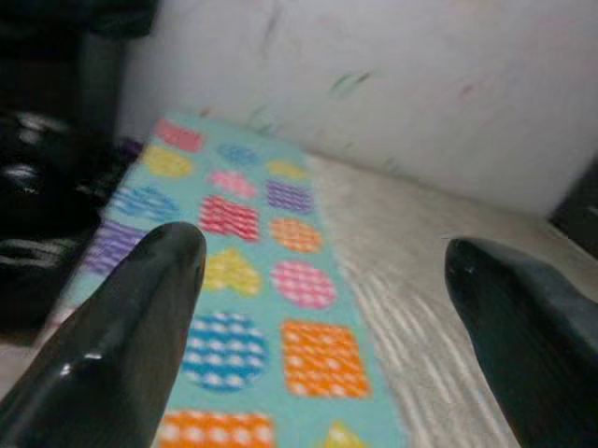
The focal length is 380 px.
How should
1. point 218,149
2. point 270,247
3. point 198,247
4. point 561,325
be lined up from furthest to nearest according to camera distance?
point 218,149 → point 270,247 → point 198,247 → point 561,325

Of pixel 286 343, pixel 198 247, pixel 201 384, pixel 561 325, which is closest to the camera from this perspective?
pixel 561 325

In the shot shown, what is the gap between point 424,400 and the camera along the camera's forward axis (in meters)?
0.59

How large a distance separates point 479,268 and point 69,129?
1.02m

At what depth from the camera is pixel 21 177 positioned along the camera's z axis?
93.7 cm

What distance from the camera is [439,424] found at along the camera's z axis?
0.57 meters

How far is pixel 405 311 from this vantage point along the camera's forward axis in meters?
0.77

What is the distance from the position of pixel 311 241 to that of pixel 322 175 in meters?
0.39

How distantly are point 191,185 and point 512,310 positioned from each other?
85.0 cm

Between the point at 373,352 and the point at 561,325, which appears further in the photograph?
the point at 373,352

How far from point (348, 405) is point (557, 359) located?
20.96 inches

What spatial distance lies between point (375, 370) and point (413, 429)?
0.10 meters

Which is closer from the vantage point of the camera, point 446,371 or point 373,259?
point 446,371

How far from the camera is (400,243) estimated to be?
1017 mm

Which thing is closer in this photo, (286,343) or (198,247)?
(198,247)

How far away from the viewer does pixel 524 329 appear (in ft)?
0.23

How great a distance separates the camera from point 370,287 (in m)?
0.80

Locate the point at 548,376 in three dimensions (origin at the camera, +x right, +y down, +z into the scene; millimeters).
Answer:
(41, 26, 63)

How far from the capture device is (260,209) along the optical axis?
0.89 metres

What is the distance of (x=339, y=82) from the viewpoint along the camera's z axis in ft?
4.13

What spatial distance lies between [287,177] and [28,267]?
65.1cm

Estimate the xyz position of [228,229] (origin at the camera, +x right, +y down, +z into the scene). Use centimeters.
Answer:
(-15.3, 1.0, 78.3)

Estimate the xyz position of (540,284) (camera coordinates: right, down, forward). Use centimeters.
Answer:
(4.4, 1.1, 7.0)
